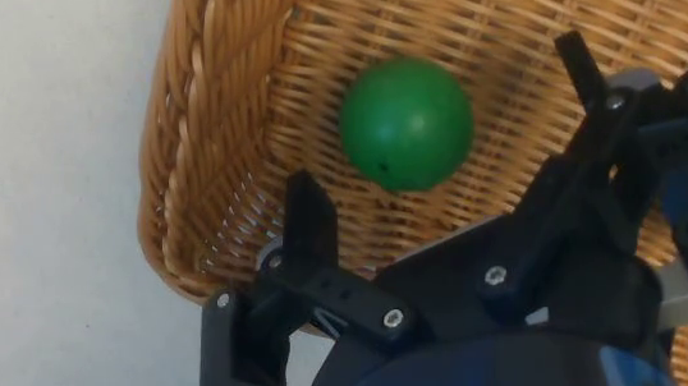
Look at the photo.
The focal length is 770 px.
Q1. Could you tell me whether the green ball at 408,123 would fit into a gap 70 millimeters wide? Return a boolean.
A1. True

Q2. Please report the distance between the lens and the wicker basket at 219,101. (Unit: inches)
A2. Somewhere near 9.6 inches.

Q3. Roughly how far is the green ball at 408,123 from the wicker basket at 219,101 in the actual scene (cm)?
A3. Just about 6.0 centimeters.

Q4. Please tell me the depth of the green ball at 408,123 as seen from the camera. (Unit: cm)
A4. That's 24.8 centimeters.

